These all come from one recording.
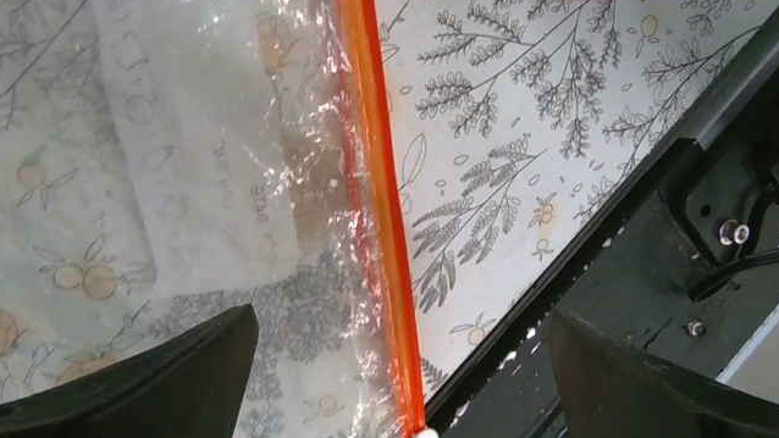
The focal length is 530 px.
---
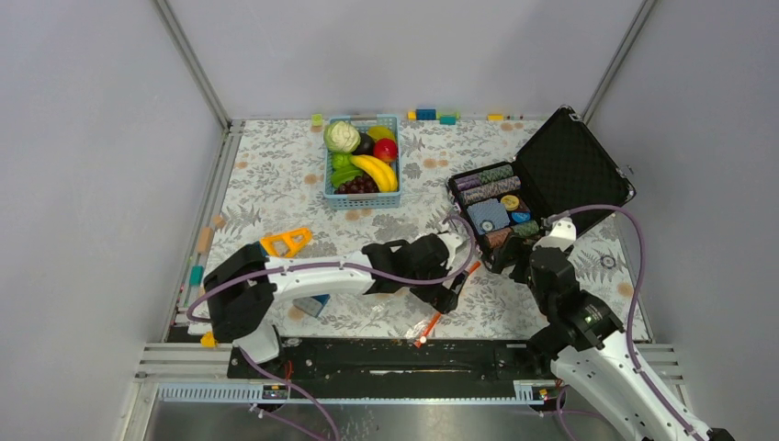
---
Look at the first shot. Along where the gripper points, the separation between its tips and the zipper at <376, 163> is 66 mm.
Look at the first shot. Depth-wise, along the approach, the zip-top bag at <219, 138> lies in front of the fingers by 72 mm.
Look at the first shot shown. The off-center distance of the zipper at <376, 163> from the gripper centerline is 9 mm to the left.
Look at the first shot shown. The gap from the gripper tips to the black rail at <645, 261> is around 166 mm.
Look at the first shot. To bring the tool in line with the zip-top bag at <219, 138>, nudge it left.
